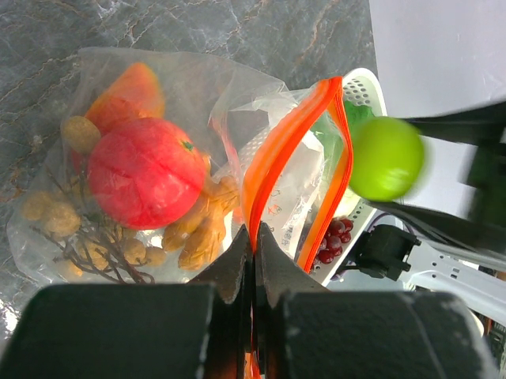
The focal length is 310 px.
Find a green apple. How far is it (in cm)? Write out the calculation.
Position in the image: (389, 153)
Opposite edges: (384, 200), (391, 117)
Size in pixels = √((391 − 384)² + (200 − 117)²) = 83 px
True size ≈ 7.4 cm
Depth = focal length × true size / size in pixels = 310 × 7.4 / 83 = 27.6 cm
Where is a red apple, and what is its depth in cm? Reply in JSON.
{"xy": [146, 169], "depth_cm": 22.5}
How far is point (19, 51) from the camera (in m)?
0.242
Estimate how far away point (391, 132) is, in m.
0.266
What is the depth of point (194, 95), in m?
0.349
